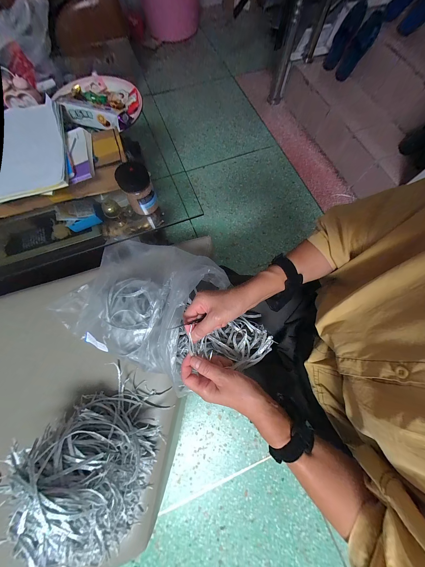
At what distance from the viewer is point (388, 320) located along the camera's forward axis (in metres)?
0.227

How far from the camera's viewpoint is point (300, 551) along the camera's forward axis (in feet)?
2.133

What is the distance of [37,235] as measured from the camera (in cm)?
95.1

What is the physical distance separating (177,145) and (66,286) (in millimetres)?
1154

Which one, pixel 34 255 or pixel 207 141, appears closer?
pixel 34 255

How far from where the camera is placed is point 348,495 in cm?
23.4

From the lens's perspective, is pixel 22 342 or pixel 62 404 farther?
pixel 22 342

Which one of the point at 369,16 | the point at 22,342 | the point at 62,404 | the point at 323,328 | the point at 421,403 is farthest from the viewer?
the point at 369,16

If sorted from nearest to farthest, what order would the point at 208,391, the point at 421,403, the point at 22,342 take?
the point at 421,403
the point at 208,391
the point at 22,342

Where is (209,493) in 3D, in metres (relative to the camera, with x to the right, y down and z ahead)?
(-0.011, 0.763, 0.696)

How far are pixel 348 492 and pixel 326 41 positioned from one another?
2.457m

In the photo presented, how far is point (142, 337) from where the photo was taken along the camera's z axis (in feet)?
1.258

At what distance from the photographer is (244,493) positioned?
69.8 cm

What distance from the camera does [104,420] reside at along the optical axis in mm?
391

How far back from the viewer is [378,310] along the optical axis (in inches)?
9.54

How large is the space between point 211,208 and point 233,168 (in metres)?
0.371

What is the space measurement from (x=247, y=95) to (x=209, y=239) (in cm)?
181.8

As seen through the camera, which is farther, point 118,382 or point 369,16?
point 369,16

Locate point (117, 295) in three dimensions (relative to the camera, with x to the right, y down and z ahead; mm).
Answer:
(-212, 26, 428)

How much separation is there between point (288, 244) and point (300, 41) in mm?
1556

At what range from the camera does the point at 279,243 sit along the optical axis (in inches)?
40.44

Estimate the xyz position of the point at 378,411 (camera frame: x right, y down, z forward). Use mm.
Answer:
(174, 135, 201)

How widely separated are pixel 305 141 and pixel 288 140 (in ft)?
0.426
